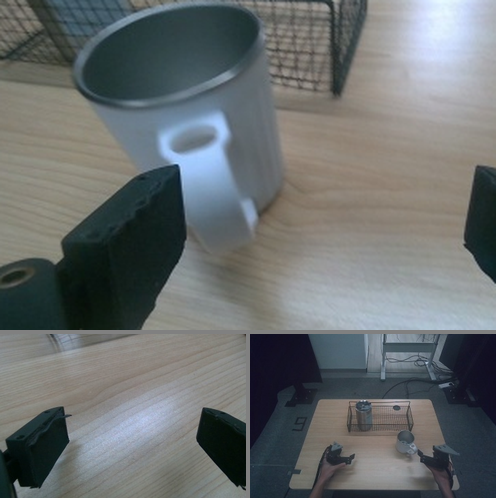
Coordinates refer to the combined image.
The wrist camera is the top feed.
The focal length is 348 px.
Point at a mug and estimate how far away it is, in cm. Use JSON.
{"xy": [187, 115], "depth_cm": 13.4}
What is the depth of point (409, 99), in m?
0.269
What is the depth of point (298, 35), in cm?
34.6
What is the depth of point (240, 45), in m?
0.189
